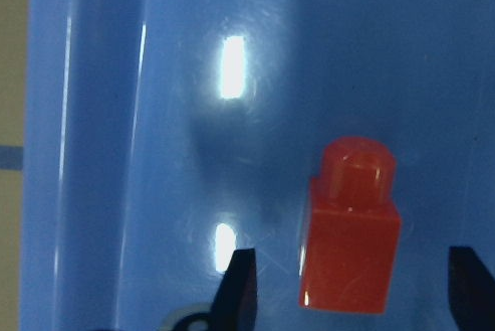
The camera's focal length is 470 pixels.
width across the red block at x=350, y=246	33 mm
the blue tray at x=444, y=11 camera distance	181 mm
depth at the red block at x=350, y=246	167 mm
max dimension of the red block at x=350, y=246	64 mm
